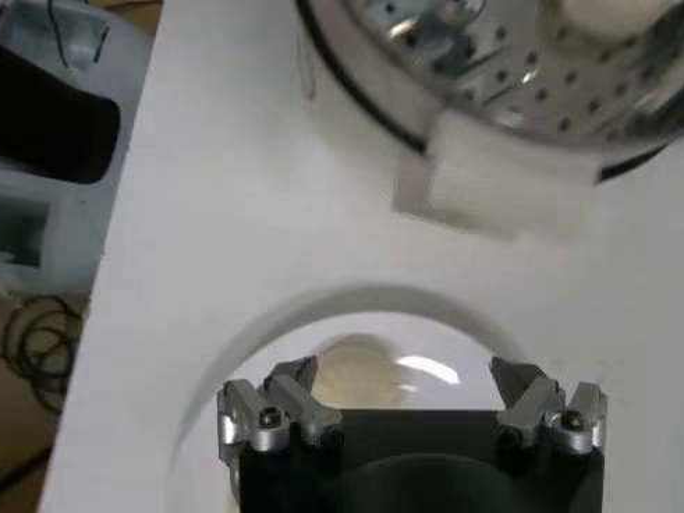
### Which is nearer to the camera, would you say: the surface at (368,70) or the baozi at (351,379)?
The surface at (368,70).

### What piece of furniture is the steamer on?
Table

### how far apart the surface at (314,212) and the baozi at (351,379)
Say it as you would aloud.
Fourteen centimetres.

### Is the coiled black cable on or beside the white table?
Beside

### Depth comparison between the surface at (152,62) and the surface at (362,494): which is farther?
The surface at (152,62).

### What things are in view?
Plate, metal steamer, pale round items, cables, gripper

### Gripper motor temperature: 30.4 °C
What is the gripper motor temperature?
30.4 °C

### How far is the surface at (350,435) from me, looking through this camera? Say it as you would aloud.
Fifteen centimetres.

